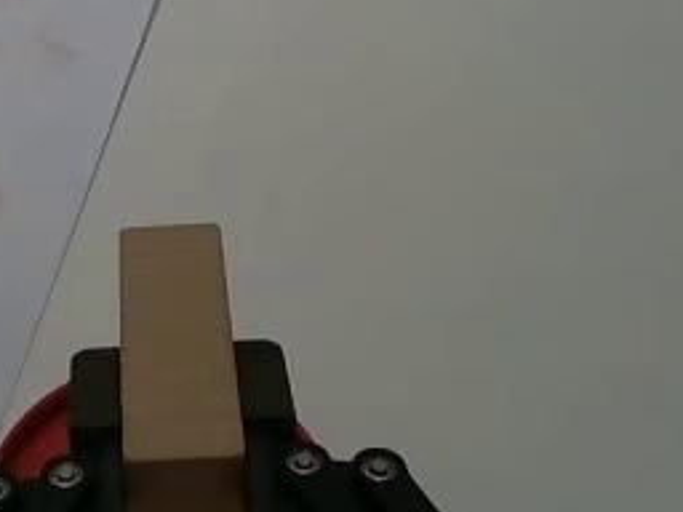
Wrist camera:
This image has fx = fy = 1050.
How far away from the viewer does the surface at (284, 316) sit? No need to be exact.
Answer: 24cm
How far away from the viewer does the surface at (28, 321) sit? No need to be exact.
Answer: 23cm
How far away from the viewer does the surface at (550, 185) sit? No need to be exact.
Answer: 27cm
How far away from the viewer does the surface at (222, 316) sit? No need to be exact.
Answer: 17cm
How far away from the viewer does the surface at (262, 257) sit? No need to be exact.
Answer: 25cm
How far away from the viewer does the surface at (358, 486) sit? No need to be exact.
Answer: 15cm
